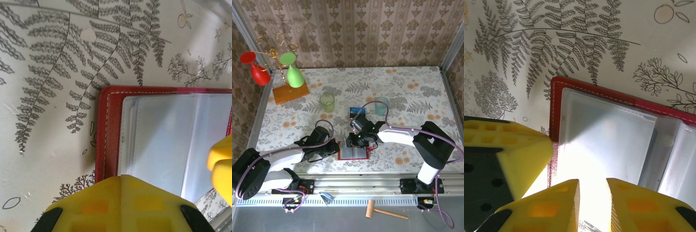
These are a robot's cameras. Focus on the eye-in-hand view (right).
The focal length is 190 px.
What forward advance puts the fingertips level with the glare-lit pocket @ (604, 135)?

Approximately 1.3 inches

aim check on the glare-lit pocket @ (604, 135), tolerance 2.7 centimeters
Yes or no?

Yes

